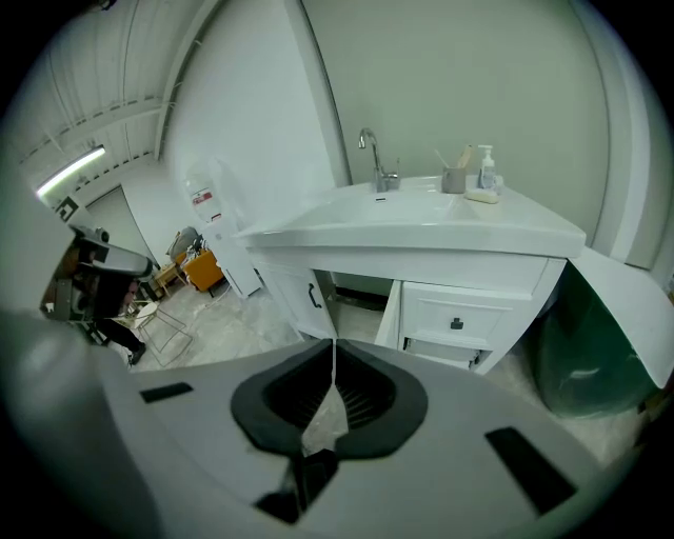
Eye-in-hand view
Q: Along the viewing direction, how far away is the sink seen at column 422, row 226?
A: 255 mm
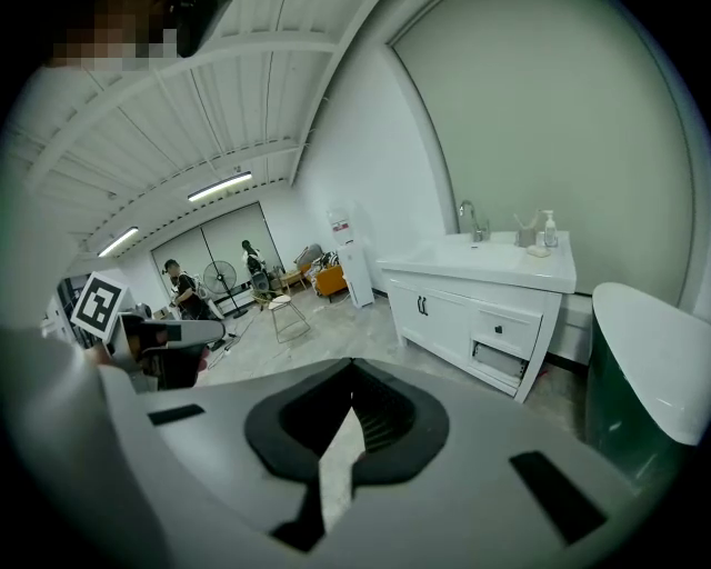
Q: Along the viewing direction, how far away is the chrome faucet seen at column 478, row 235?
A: 860 mm
